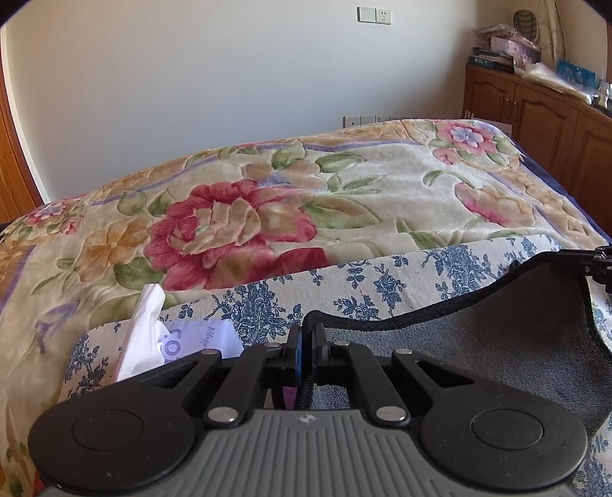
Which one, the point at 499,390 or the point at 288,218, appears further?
the point at 288,218

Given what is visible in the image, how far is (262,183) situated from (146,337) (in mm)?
404

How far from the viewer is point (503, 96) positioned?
39.28 inches

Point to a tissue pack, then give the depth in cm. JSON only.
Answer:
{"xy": [179, 340], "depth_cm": 17.6}

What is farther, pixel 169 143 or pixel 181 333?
pixel 169 143

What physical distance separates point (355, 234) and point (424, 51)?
1409 mm

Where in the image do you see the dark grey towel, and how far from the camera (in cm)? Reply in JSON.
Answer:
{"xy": [497, 344], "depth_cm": 19.2}

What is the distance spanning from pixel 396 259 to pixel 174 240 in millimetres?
316

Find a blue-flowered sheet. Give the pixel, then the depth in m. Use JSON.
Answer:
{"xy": [382, 283], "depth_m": 0.279}

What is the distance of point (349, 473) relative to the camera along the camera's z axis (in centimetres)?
4.2

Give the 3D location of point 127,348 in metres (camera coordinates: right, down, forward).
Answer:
(-0.096, 0.045, 0.125)

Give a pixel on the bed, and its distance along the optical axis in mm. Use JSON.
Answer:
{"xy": [382, 199], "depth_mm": 438}

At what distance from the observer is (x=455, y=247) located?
300mm

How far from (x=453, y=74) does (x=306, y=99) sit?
2.887 feet

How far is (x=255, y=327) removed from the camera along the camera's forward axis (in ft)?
0.84

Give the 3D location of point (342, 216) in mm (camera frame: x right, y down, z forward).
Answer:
(50, -72, 418)

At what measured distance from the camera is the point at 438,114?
4.445 feet

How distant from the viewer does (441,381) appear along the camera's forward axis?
3.03 inches

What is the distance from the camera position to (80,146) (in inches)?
40.46

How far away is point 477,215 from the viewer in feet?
1.29

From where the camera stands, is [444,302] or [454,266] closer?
[444,302]
